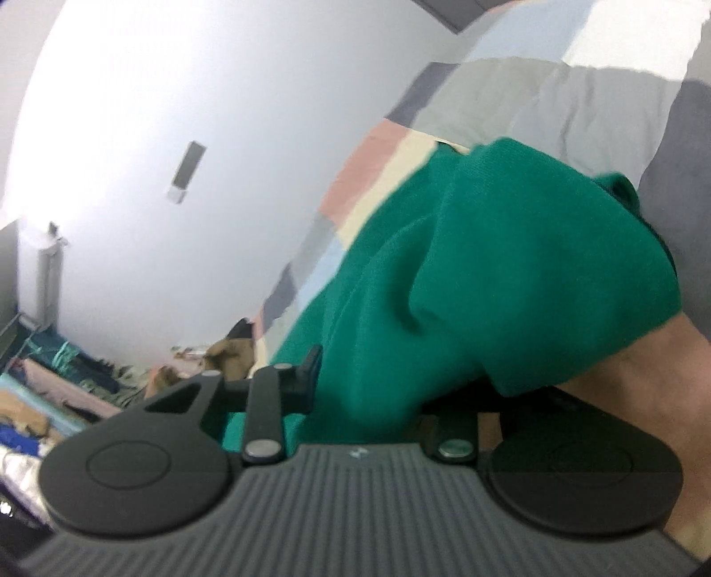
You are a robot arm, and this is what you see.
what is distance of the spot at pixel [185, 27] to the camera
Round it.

110 cm

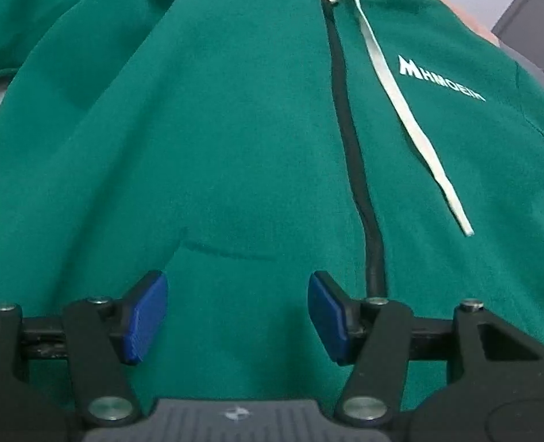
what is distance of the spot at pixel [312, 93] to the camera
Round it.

29 cm

